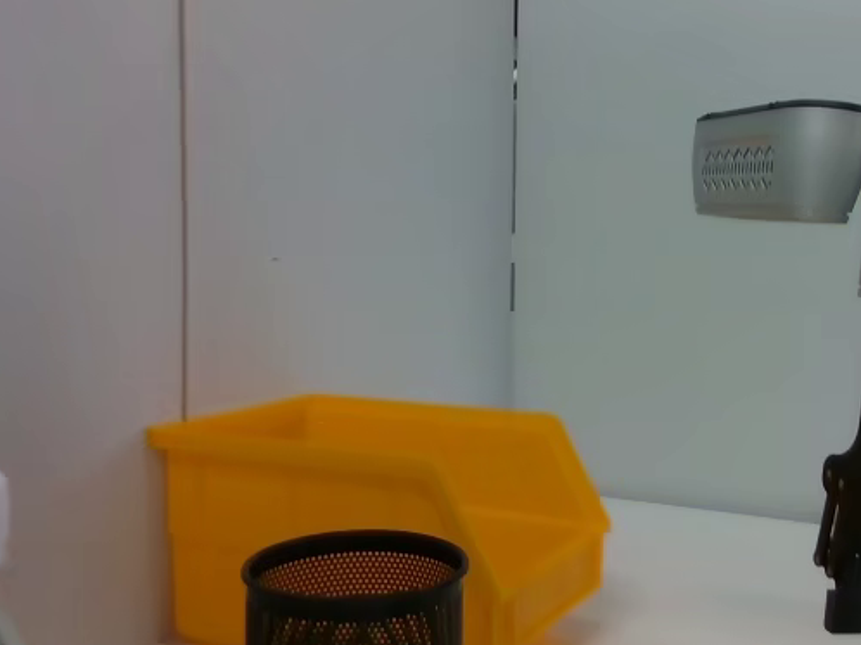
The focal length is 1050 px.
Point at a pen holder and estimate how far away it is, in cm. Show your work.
Position in the image: (355, 613)
Opposite edges: (246, 614), (462, 614)
Size in the image = 462 - 246 = 216 px
True size ≈ 7.5 cm
Depth = focal length * true size / size in the image = 1050 * 7.5 / 216 = 36.5 cm
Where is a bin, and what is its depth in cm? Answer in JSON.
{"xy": [391, 498], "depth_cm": 50.8}
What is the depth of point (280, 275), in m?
0.666
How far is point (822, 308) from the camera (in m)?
0.840
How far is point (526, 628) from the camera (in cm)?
51.0
